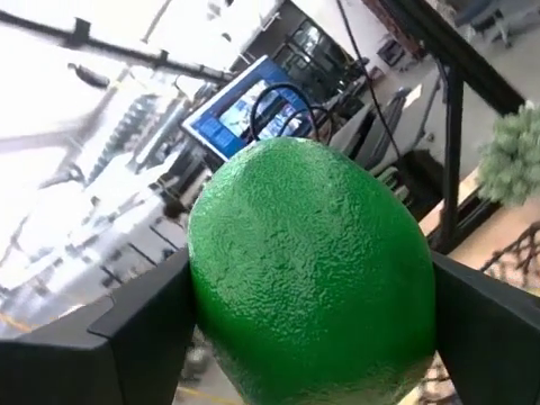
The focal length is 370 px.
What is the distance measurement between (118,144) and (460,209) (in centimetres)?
461.7

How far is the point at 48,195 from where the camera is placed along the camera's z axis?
4468 mm

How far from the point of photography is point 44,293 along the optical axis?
14.366 ft

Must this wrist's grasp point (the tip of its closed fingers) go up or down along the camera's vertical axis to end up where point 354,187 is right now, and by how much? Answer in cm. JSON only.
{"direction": "up", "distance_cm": 2.4}

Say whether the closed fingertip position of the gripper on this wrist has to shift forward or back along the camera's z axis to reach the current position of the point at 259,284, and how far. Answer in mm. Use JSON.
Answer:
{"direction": "back", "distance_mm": 29}

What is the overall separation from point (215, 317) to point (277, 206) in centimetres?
2.9

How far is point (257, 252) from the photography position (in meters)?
0.083

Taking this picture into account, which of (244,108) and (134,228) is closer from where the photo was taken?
(244,108)

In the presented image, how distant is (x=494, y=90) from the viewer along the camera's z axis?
56.9 centimetres

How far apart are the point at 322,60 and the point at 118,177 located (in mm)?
2931

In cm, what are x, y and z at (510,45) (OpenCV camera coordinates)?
(232.3, -151.8, 345.2)

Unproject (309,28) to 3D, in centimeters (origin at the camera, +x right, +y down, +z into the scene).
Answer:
(48.6, -211.0, 441.6)

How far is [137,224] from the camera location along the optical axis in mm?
4784

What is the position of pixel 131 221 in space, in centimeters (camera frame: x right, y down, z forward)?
(-180.3, 24.3, 475.6)

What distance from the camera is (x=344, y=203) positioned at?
0.085 meters

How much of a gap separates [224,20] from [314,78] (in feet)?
3.928

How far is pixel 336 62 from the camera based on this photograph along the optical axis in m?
4.430

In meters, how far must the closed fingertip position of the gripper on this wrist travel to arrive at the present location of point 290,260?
0.031

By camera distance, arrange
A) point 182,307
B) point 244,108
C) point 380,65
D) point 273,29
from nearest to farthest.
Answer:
point 182,307 → point 244,108 → point 273,29 → point 380,65

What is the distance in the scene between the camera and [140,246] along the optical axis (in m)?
4.815

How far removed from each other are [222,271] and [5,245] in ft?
17.146

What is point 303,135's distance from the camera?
66.42 inches

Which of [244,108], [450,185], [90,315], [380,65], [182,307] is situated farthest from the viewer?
[380,65]

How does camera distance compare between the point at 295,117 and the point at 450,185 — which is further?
the point at 295,117

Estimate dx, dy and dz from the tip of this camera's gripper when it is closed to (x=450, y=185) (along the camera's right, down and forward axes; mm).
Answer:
(302, -50, 515)

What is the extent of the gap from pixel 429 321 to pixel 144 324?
6.3cm

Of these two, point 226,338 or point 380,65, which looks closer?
point 226,338
